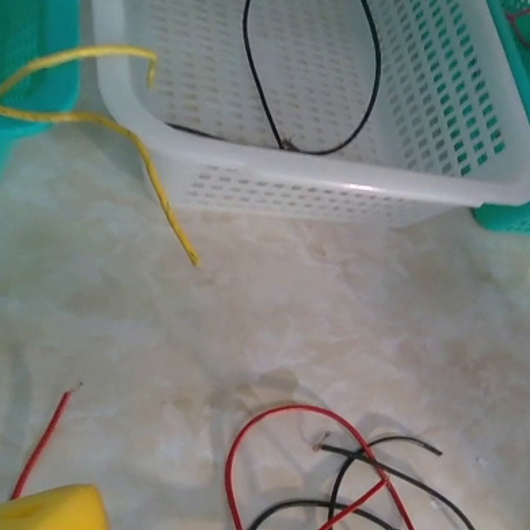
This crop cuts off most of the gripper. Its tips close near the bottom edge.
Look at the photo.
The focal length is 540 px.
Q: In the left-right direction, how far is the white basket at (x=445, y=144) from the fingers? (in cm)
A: right: 8.6 centimetres
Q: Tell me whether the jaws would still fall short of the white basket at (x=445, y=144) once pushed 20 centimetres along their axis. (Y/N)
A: Y
